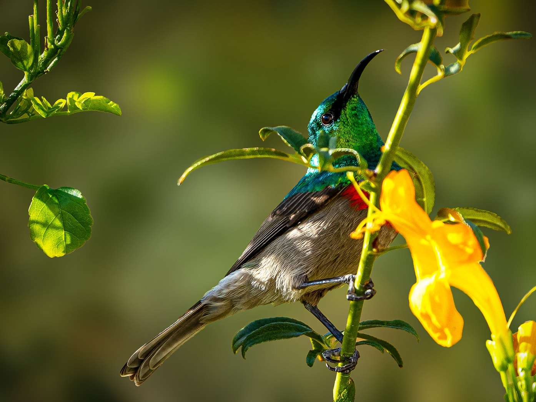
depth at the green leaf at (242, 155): 0.259 m
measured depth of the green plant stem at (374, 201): 0.268 m
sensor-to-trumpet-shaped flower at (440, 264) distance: 0.257 m
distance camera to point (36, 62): 0.294 m
